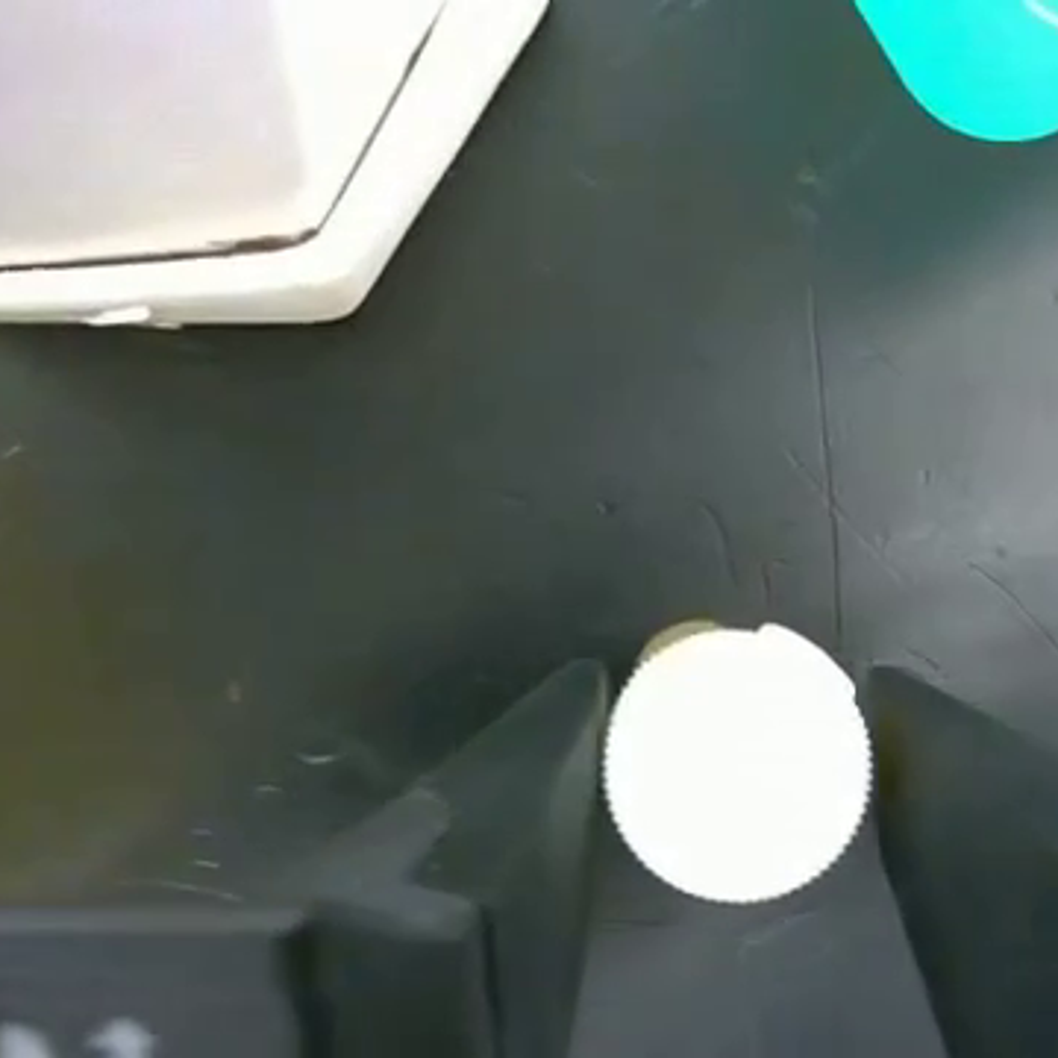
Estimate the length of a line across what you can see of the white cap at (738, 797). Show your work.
Physical span ≈ 3.0 cm
Opposite edges: (730, 629), (744, 902)
Span in pixels = √((744 − 730)² + (902 − 629)²) = 273 px
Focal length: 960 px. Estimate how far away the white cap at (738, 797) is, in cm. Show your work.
Depth = focal length × physical span ÷ span in pixels = 960 × 3.0 ÷ 273 = 10.5 cm
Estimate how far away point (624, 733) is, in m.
0.109
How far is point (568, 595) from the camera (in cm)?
17.1
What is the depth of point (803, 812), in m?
0.106
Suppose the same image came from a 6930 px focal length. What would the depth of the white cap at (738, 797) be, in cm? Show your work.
Depth = focal length × physical span ÷ span in pixels = 6930 × 3.0 ÷ 273 = 76.2 cm
